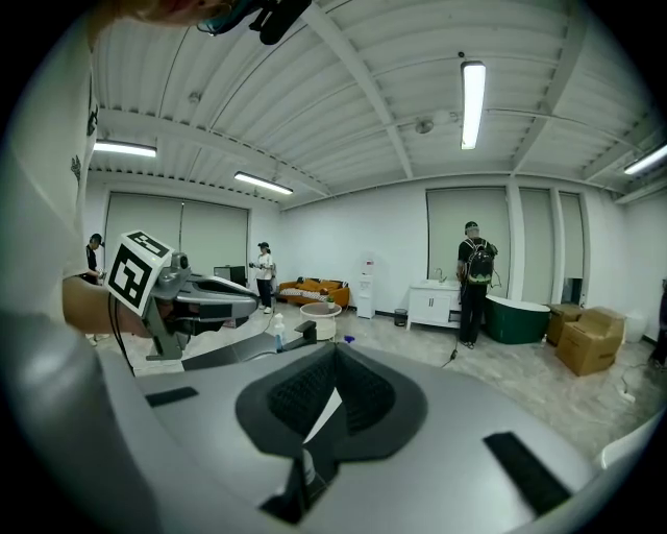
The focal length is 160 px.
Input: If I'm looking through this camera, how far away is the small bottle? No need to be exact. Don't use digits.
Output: seventy-one centimetres
